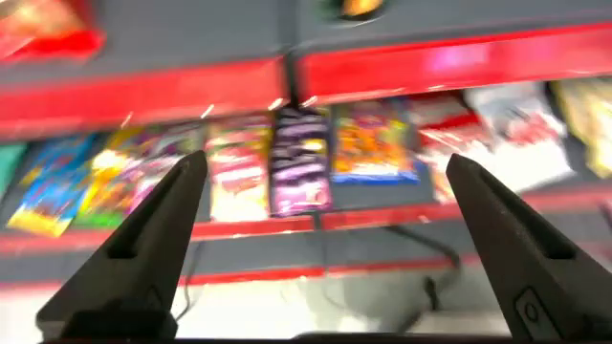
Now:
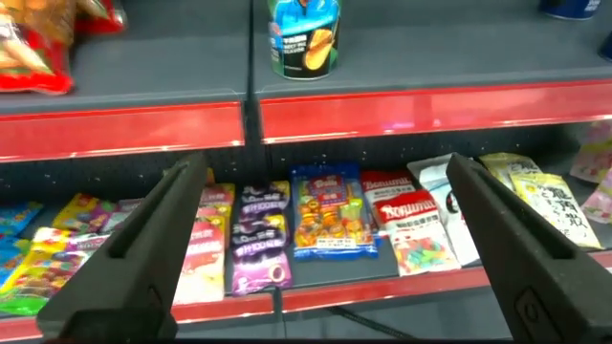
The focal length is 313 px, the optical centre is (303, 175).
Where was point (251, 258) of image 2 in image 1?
[292, 182]
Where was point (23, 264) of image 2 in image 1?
[92, 186]
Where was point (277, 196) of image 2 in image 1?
[316, 118]
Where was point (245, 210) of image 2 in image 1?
[285, 133]
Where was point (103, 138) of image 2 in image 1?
[145, 102]
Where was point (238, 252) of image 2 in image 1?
[279, 176]
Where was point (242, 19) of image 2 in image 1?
out of view
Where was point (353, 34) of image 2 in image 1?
out of view
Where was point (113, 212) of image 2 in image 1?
[162, 134]
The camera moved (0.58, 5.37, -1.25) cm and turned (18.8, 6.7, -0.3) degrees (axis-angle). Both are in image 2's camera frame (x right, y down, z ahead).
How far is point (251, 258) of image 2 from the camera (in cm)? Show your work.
Same point in image 1: (292, 182)
Lens distortion: small
Without the rotation = (292, 182) rotated by (-18.8, -6.7, 0.3) degrees = (252, 290)
Shift in y = 290 - 258 = 32 px
Pixels from centre = 290 - 175 = 115 px
Depth = (focal length * move down - pixels from centre * move ahead) / shift = (313 * 5.37 - 115 * (-1.25)) / 32 = (1680.81 - (-143.75)) / 32 = 1824.56 / 32 = 57.0 cm
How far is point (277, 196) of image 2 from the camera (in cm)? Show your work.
Same point in image 1: (316, 118)
Lens distortion: small
Without the rotation = (316, 118) rotated by (-18.8, -6.7, 0.3) degrees = (279, 222)
Shift in y = 222 - 196 = 26 px
Pixels from centre = 222 - 175 = 47 px
Depth = (focal length * move down - pixels from centre * move ahead) / shift = (313 * 5.37 - 47 * (-1.25)) / 26 = (1680.81 - (-58.75)) / 26 = 1739.56 / 26 = 66.9 cm
